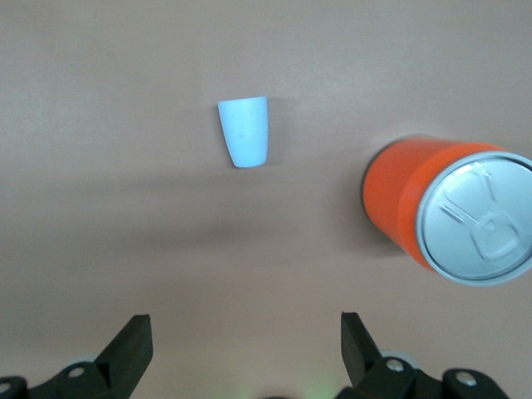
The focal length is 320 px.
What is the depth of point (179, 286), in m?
0.62
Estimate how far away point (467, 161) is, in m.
0.36
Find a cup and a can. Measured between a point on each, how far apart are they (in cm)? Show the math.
Cup: pixel (243, 131), depth ≈ 48.3 cm
Can: pixel (416, 209), depth ≈ 38.4 cm
Offset across the image ≈ 24.2 cm
Depth offset = 48.3 - 38.4 = 9.9 cm
Straight-line distance = sqrt(offset across the image^2 + depth offset^2) = sqrt(24.2^2 + 9.9^2) = 26.1 cm
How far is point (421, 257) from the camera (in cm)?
39.6
